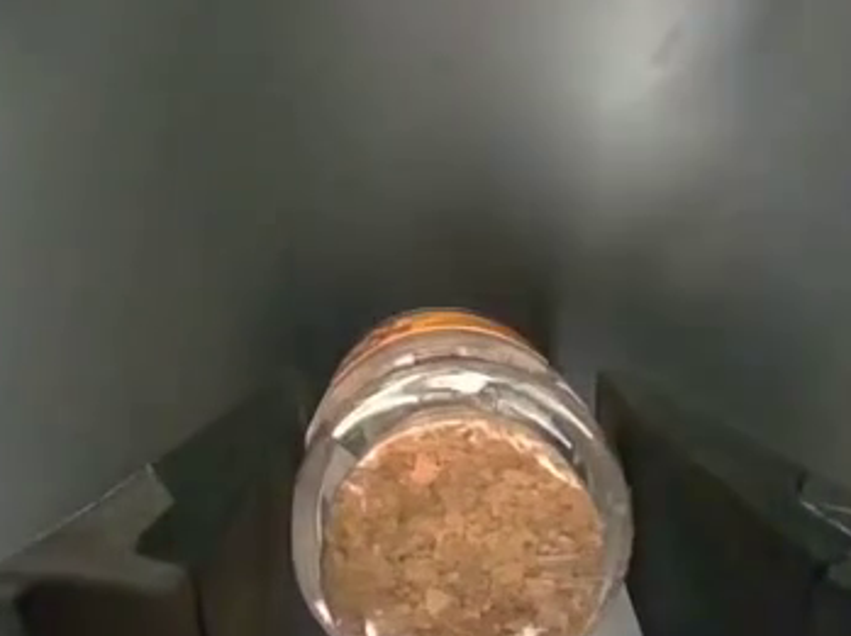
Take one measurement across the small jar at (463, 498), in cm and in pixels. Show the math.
Real size ≈ 3.8 cm
Opposite edges: (329, 633), (572, 390)
Apparent size = √((572 − 329)² + (633 − 390)²) = 344 px
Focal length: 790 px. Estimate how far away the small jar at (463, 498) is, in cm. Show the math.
Depth = focal length × real size / apparent size = 790 × 3.8 / 344 = 8.7 cm
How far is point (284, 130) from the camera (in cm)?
15.8
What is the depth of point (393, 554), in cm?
8.3
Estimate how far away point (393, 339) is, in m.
0.115
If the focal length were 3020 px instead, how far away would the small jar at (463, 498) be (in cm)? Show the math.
Depth = focal length × real size / apparent size = 3020 × 3.8 / 344 = 33.4 cm
